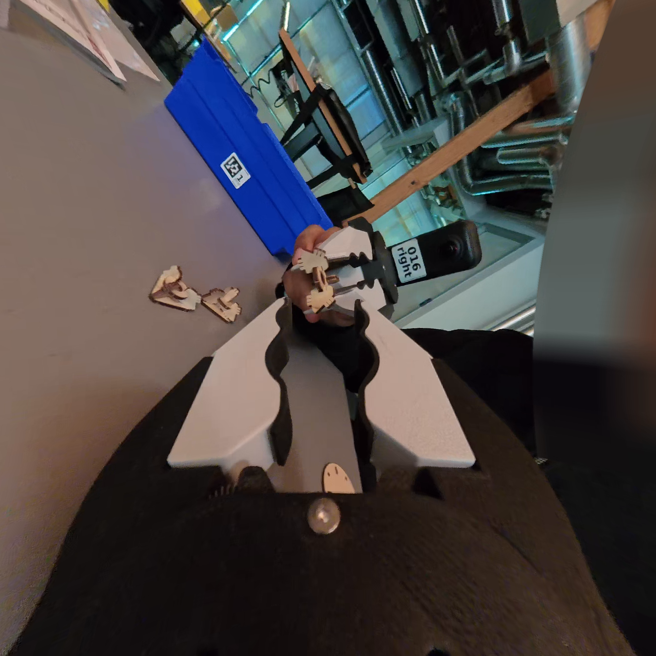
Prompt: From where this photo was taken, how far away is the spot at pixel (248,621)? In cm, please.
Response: 3.9 cm or so.

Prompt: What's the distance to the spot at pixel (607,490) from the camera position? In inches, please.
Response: Looks like 9.0 in.

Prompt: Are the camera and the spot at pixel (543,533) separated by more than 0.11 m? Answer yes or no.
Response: no

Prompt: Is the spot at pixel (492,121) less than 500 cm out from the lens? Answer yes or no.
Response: yes

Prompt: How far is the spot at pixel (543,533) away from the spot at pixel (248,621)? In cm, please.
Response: About 5.3 cm, straight-line.

